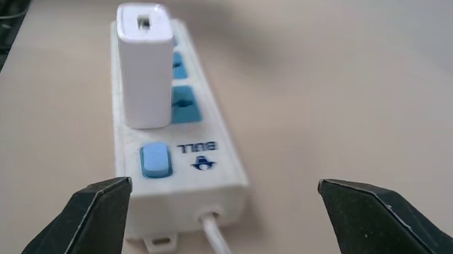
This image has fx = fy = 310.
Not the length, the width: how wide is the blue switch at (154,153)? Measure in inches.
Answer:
0.5
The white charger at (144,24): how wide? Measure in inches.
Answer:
0.9
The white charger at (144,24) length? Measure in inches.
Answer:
2.4
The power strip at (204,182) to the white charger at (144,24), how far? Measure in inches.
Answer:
3.1
